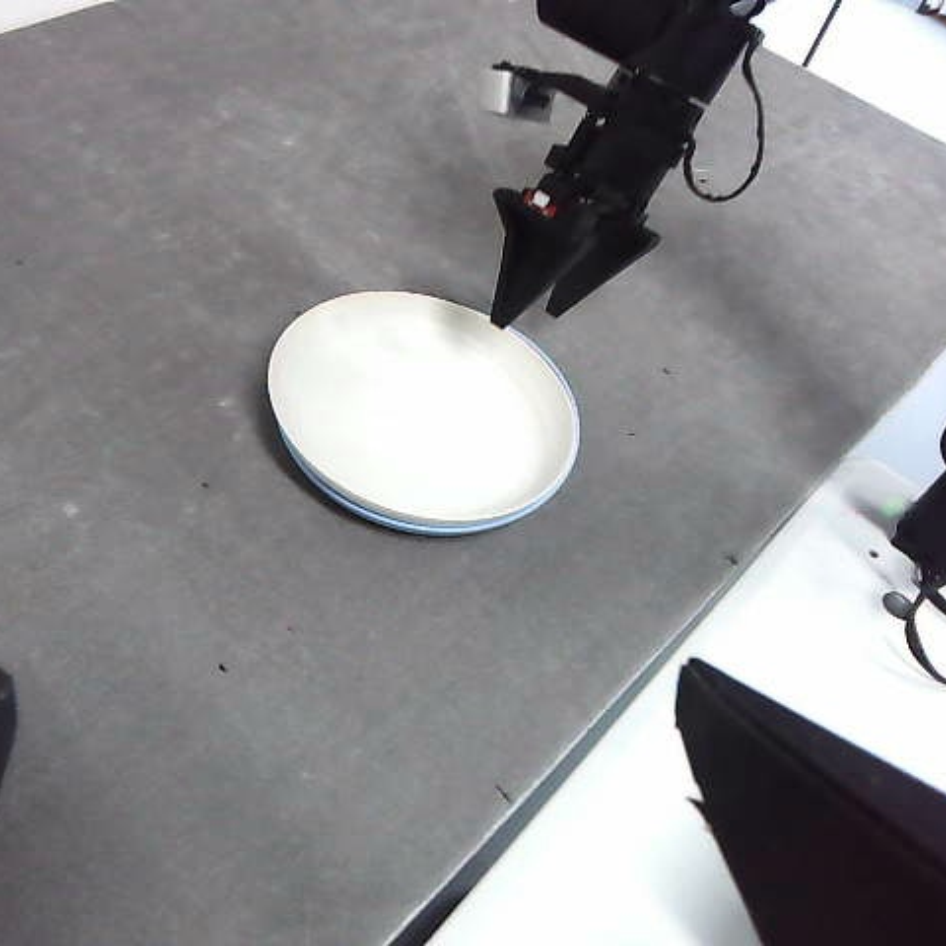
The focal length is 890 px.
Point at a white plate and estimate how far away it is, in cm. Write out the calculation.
Location: (434, 418)
Endpoints: (275, 352), (566, 473)
Apparent span = sqrt((566 - 275)**2 + (473 - 352)**2) = 315 px
True span ~ 20.0 cm
Distance = focal length * true span / apparent span = 890 * 20.0 / 315 = 56.5 cm
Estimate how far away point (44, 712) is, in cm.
45.4
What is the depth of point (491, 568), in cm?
53.7
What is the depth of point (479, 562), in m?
0.539
